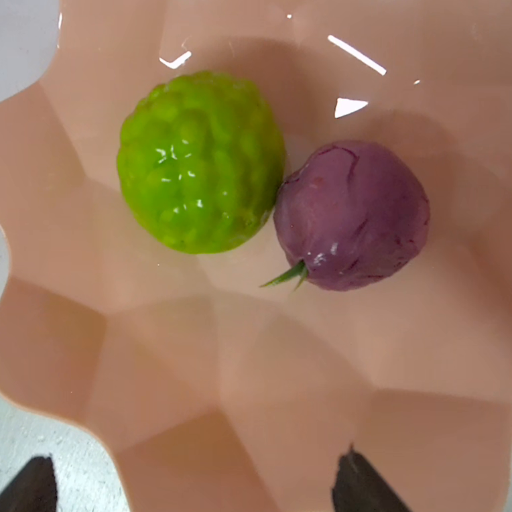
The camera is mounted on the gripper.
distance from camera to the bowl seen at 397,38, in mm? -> 191 millimetres.
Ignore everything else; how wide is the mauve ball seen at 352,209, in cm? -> 5.0 centimetres.
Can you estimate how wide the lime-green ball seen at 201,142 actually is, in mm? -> 69 millimetres.
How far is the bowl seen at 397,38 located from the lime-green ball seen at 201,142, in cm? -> 9.7 centimetres.
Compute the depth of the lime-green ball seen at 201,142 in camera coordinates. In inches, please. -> 6.7 inches.
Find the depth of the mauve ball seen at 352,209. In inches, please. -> 6.3 inches.
